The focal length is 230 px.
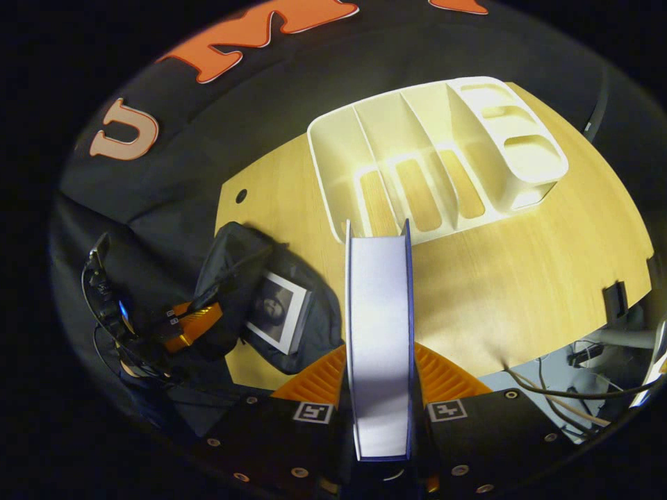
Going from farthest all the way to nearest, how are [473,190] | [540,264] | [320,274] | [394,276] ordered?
[320,274] → [473,190] → [540,264] → [394,276]

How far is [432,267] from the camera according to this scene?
1.122ft

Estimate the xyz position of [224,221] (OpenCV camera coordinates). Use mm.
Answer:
(-382, -113, 704)

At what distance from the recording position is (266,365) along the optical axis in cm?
50.3

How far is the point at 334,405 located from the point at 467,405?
0.054 m

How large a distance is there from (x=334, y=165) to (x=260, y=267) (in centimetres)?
27.1

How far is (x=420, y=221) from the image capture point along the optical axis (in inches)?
14.67

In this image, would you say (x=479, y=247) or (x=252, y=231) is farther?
(x=252, y=231)

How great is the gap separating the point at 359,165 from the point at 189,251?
0.699 meters

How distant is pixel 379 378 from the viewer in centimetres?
9.8

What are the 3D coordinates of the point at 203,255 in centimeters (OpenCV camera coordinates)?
(-52.7, 2.2, 78.9)

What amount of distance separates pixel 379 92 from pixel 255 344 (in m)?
0.791

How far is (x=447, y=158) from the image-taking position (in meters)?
0.374

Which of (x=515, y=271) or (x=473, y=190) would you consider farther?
(x=473, y=190)

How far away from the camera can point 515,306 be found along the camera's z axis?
0.253m

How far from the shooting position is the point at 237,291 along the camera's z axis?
40.3 cm

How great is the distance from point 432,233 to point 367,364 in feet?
1.021

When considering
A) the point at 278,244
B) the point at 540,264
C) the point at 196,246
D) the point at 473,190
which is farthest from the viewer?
the point at 196,246

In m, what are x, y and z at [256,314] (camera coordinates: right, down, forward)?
(-0.188, 0.166, 0.484)

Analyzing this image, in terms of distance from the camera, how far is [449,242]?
1.102ft

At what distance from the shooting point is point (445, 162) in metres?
0.374

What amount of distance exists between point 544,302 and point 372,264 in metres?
0.339

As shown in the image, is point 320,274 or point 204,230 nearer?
point 320,274
